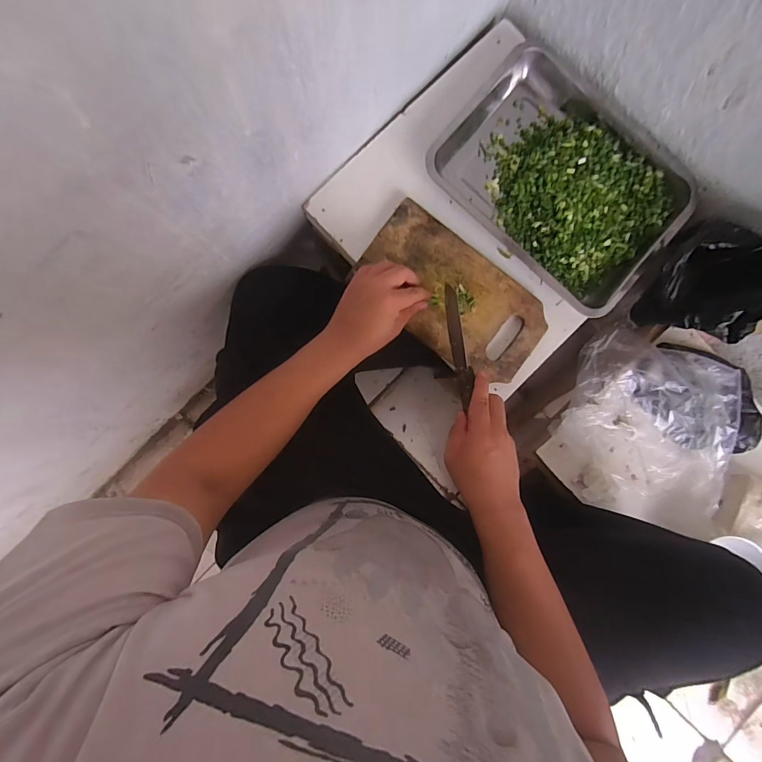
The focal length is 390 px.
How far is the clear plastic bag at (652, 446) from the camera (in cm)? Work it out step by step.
Opposite edges: (537, 451), (718, 510)
Real size: about 32.1 cm
Size in the image = sqrt((718 - 537)^2 + (510 - 451)^2) = 190 px
Depth = focal length * real size / size in the image = 390 * 32.1 / 190 = 65.9 cm
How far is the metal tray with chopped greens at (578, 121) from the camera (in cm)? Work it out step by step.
Opposite edges: (469, 102), (649, 256)
Real size: about 34.6 cm
Size in the image = sqrt((649 - 469)^2 + (256 - 102)^2) = 237 px
Depth = focal length * real size / size in the image = 390 * 34.6 / 237 = 56.9 cm
